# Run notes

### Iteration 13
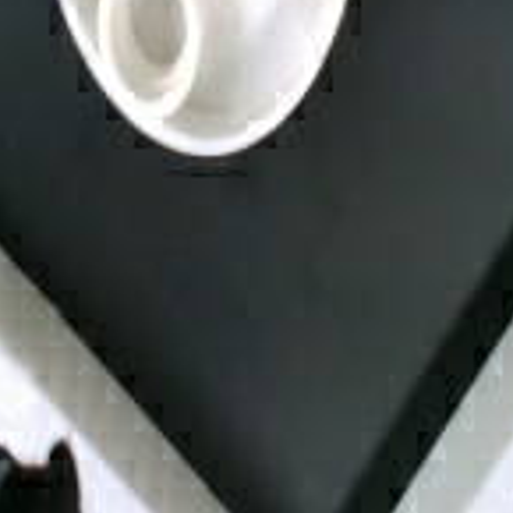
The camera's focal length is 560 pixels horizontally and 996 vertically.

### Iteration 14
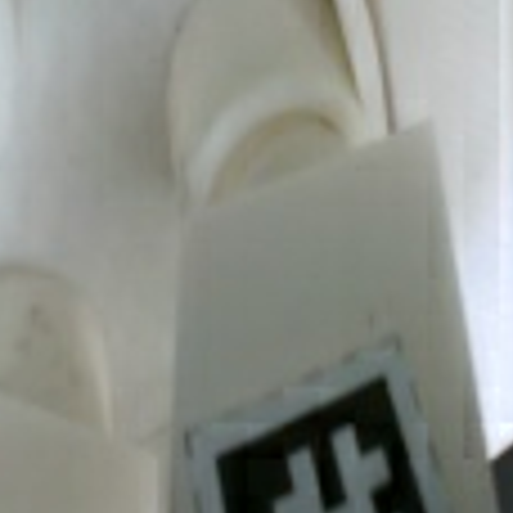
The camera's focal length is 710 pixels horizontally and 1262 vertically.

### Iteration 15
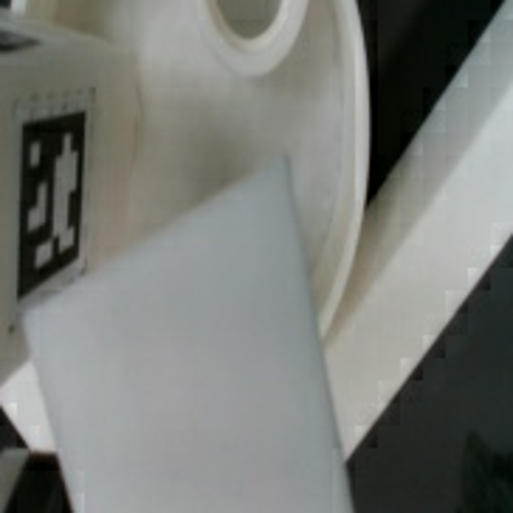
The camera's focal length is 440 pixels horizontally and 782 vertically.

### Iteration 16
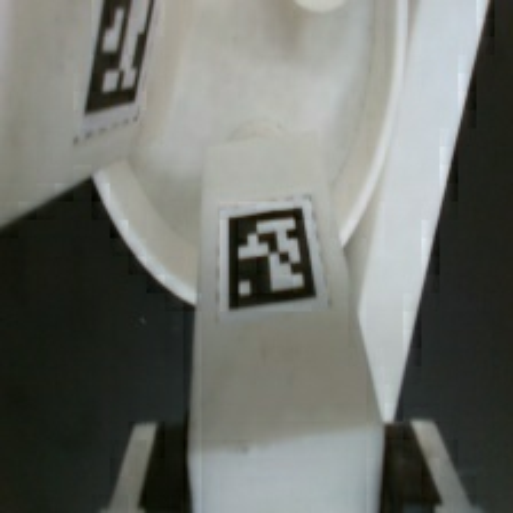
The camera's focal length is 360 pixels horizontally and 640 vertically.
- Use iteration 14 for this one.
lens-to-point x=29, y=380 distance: 0.123m
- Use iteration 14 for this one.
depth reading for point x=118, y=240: 0.135m
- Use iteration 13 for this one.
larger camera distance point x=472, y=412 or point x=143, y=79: point x=472, y=412
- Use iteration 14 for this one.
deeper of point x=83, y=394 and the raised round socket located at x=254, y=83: point x=83, y=394
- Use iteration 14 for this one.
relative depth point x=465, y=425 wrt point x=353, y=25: -0.029m
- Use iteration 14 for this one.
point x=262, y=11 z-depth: 0.113m
